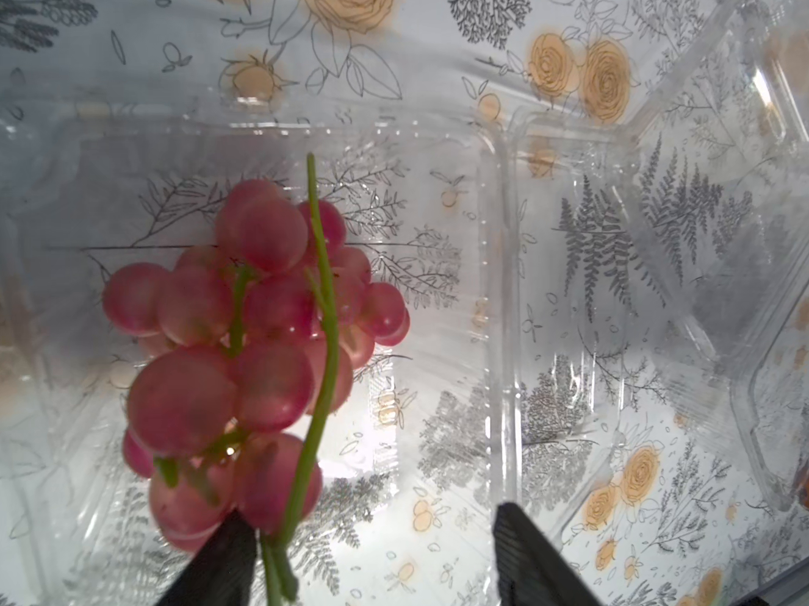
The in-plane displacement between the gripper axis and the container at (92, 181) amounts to 84 millimeters left and 59 millimeters up.
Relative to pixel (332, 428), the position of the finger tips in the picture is lower.
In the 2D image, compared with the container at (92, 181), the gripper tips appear lower.
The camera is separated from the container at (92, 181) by 125 millimeters.
